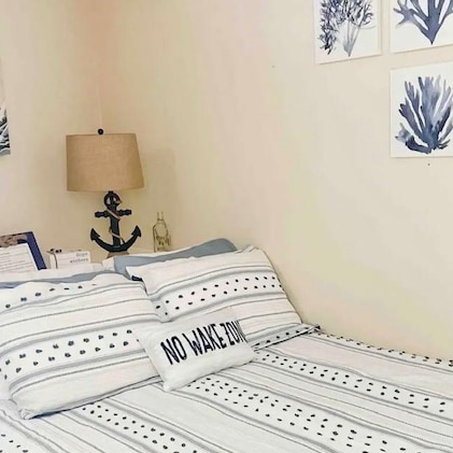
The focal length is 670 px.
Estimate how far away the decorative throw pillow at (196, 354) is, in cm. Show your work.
Edge pixels: (151, 363), (241, 329)
True span ≈ 32.3 cm
Span in the image = √((241 − 151)² + (363 − 329)²) = 96 px
Depth = focal length × true span / span in the image = 670 × 32.3 / 96 = 225.4 cm
